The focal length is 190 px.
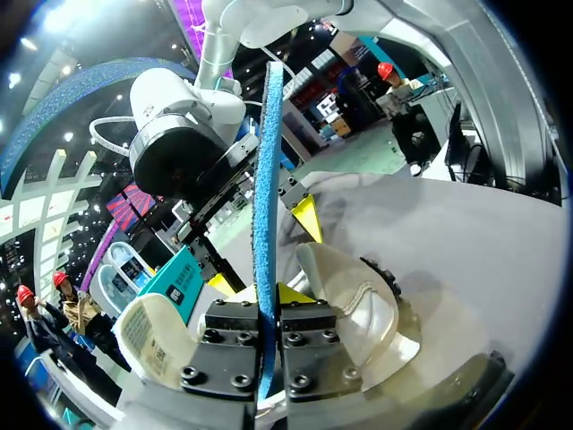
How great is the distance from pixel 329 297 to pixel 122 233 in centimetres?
681.8

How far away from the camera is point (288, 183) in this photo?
0.492 feet

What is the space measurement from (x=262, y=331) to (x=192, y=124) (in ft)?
0.493

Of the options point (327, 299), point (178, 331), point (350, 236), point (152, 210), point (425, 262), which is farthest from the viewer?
point (152, 210)

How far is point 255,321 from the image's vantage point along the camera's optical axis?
0.073 metres

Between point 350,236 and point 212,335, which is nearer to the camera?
point 212,335

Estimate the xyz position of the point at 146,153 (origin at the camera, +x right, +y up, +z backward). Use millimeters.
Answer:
(-91, 42, -102)

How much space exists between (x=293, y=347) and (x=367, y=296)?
0.157 feet

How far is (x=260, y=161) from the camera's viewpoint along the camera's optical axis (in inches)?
2.83

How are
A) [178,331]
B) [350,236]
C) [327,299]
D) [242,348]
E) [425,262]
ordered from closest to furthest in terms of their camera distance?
1. [242,348]
2. [327,299]
3. [178,331]
4. [425,262]
5. [350,236]

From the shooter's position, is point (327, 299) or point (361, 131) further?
point (361, 131)

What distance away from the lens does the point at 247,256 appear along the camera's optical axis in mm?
548

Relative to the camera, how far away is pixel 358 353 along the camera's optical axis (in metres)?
0.074

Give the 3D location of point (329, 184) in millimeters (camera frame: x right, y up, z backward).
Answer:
(152, 93, -560)

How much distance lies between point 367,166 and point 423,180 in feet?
8.250

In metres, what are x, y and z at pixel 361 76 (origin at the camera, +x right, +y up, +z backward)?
(2.060, 3.454, -3.483)

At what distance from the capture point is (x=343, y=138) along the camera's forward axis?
494.1cm

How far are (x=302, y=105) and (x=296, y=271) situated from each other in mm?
6402

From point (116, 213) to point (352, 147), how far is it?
23.645 feet

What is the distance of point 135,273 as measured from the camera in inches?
168.02

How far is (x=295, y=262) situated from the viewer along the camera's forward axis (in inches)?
13.45

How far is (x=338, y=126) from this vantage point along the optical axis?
4.737 m

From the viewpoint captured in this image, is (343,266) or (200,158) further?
(200,158)
